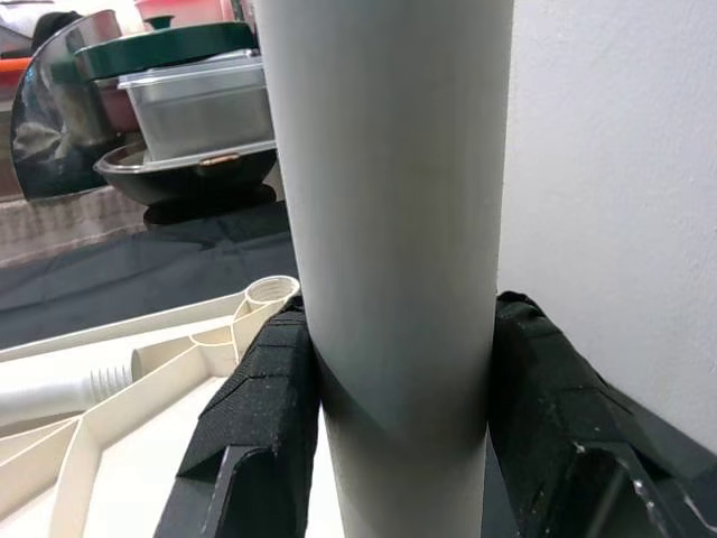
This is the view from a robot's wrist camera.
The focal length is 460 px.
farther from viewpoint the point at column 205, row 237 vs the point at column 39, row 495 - The point at column 205, row 237
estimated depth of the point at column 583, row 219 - 35 cm
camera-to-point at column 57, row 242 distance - 100 cm
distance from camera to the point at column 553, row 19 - 33 cm
